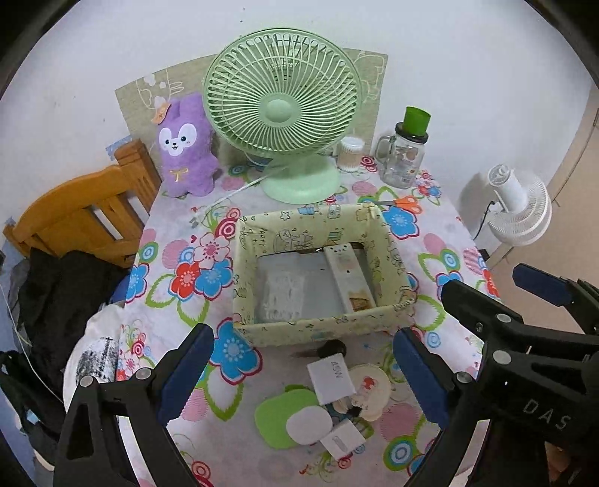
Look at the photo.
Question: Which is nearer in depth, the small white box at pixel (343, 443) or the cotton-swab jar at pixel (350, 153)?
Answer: The small white box

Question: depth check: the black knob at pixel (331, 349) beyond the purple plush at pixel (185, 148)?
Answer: No

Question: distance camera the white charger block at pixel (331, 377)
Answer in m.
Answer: ~0.25 m

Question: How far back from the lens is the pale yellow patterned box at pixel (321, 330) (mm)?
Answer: ~234 mm

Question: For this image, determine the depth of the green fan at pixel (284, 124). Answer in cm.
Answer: ~26 cm

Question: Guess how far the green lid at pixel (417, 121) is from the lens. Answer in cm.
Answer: ~33 cm

